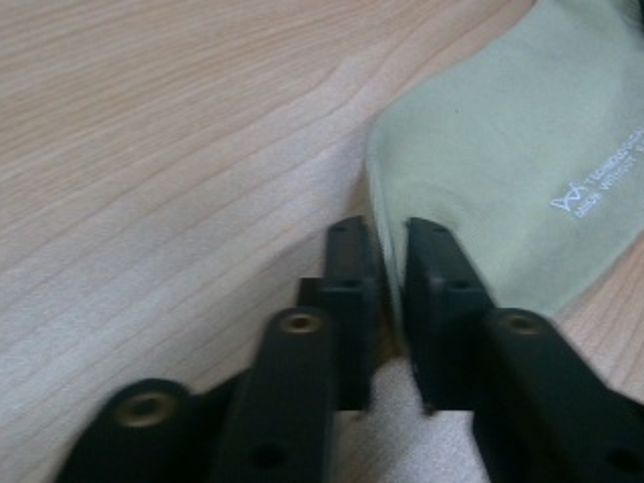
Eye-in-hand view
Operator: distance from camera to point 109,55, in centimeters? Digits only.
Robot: 12.9
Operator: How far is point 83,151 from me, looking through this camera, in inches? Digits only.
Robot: 4.6
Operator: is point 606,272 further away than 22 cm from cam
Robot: no
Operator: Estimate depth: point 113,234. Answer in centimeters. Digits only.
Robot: 10.9
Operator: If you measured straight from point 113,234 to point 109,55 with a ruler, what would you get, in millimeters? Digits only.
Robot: 57
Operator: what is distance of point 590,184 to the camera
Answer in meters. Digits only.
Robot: 0.121
